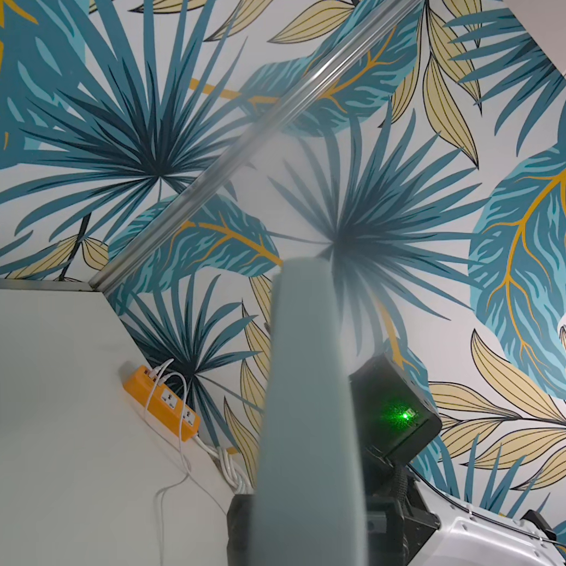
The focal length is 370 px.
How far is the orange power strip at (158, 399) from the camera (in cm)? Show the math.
Physical span ≈ 16.1 cm
Edge pixels: (133, 372), (193, 436)
Span in the image = √((193 − 133)² + (436 − 372)²) = 88 px
Distance from the camera = focal length × physical span ÷ span in the image = 370 × 16.1 ÷ 88 = 67.7 cm
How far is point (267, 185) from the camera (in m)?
0.76
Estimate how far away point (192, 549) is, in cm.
57.5
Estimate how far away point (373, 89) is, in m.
0.72
